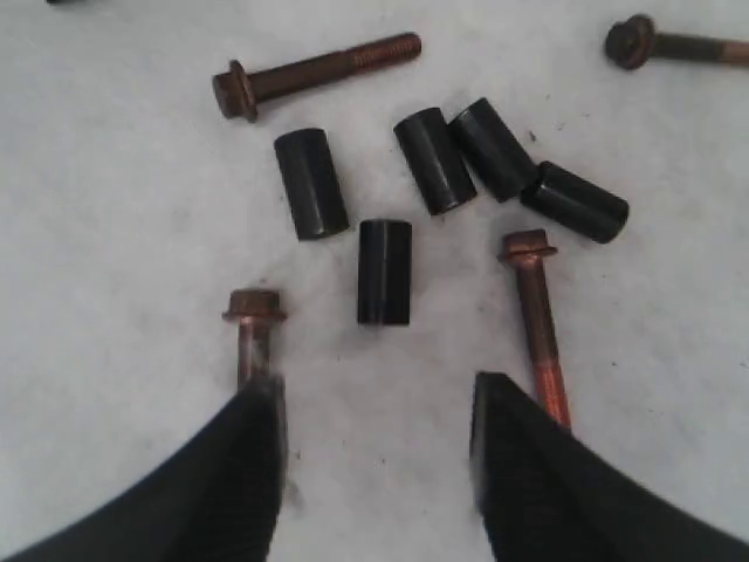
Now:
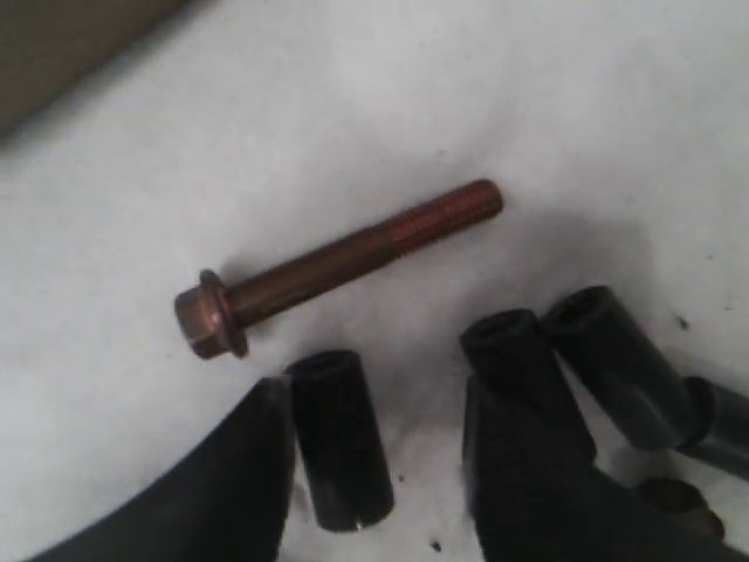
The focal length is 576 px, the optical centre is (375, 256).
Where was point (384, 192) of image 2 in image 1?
[346, 38]
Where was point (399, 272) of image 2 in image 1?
[356, 88]
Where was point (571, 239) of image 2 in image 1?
[463, 79]
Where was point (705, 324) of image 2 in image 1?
[546, 139]
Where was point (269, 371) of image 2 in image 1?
[269, 144]
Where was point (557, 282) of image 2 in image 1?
[455, 104]
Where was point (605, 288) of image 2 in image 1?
[483, 99]
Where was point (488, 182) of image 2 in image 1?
[414, 35]
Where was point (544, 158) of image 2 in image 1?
[445, 29]
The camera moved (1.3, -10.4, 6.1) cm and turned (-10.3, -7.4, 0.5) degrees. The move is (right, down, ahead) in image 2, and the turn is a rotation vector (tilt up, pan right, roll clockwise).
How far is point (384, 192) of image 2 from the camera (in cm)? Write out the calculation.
Same point in image 1: (346, 38)
Lens distortion: small
Corrected for the turn = (346, 38) rotated by (10.3, 7.4, -0.5) degrees = (419, -91)
Disparity in y = -91 - 192 = -283 px
Pixels from centre = -91 - 256 = -347 px
Depth = (focal length * move down - pixels from centre * move ahead) / disparity = (576 * (-10.4) - (-347) * 6.1) / (-283) = (-5990.4 - (-2116.7)) / (-283) = -3873.7 / (-283) = 13.7 cm
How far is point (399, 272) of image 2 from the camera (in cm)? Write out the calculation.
Same point in image 1: (356, 88)
Lens distortion: small
Corrected for the turn = (356, 88) rotated by (10.3, 7.4, -0.5) degrees = (430, -33)
Disparity in y = -33 - 272 = -305 px
Pixels from centre = -33 - 256 = -289 px
Depth = (focal length * move down - pixels from centre * move ahead) / disparity = (576 * (-10.4) - (-289) * 6.1) / (-305) = (-5990.4 - (-1762.9)) / (-305) = -4227.5 / (-305) = 13.9 cm
